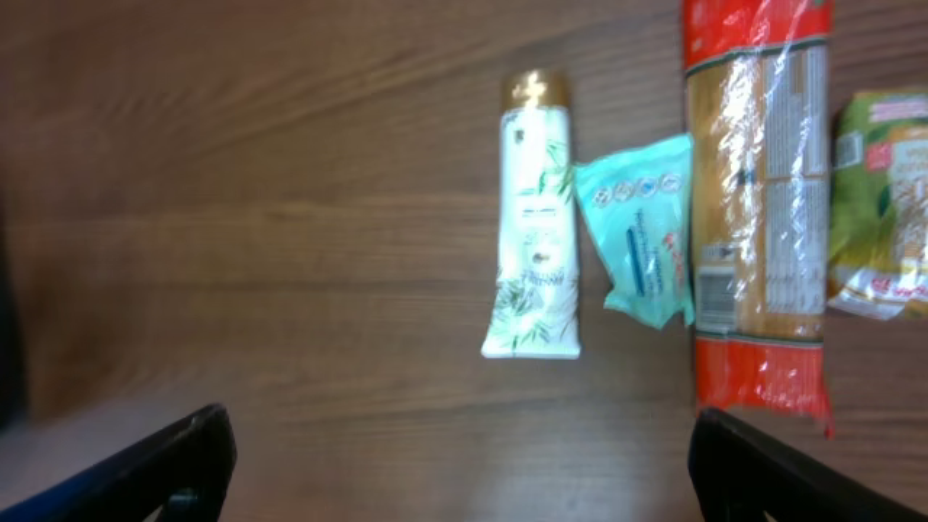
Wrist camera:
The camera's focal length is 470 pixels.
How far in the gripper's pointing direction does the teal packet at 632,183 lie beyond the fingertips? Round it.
Approximately 25 cm.
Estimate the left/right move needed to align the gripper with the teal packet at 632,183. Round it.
Just about 12 cm to the right.
